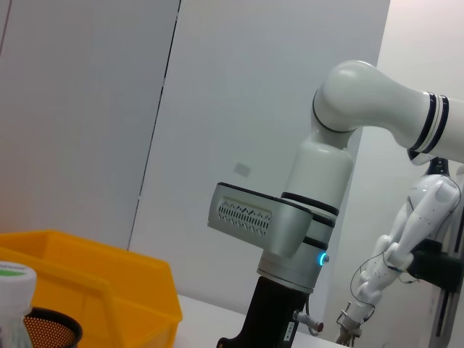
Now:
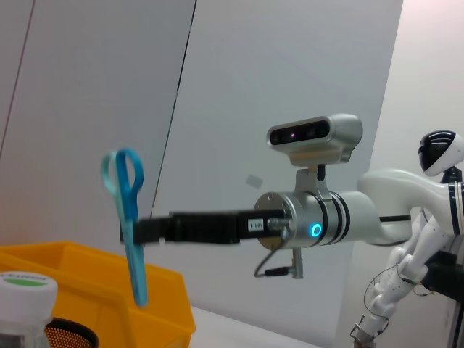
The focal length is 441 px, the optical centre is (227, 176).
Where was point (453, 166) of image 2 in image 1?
[437, 156]
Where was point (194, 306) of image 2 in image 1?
[182, 294]
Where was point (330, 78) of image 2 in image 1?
[319, 66]
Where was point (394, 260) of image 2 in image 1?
[380, 248]
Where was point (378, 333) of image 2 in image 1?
[364, 320]
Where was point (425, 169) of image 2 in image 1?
[411, 158]
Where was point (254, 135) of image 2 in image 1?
[242, 123]
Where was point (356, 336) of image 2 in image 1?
[342, 322]
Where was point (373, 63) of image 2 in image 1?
[362, 51]
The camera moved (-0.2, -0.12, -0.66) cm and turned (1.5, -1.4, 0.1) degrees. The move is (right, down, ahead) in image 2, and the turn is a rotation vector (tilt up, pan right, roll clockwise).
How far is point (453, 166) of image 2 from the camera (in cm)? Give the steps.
Same point in image 1: (437, 156)
Lens distortion: small
With the camera's turn undone = (437, 156) rotated by (-1.5, 1.4, -0.1) degrees = (450, 167)
Shift in x = 450 - 453 = -3 px, too small to triangulate
Depth ≈ 190.5 cm
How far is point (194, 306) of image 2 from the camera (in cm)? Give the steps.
Same point in image 1: (182, 294)
Lens distortion: small
With the camera's turn undone = (182, 294) rotated by (-1.5, 1.4, -0.1) degrees = (193, 306)
Shift in x = 193 - 194 = -1 px, too small to triangulate
Depth ≈ 85.3 cm
